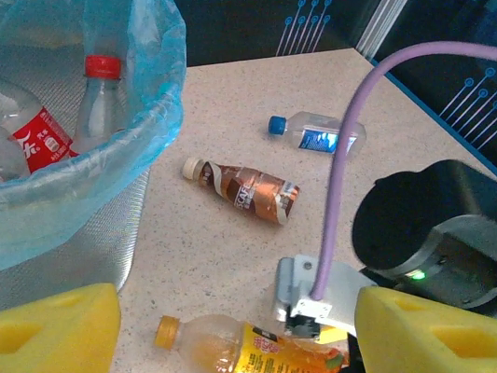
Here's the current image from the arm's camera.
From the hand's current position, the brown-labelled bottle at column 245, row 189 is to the right.
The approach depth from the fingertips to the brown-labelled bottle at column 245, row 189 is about 0.35 m.
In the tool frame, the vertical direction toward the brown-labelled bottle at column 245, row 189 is down.
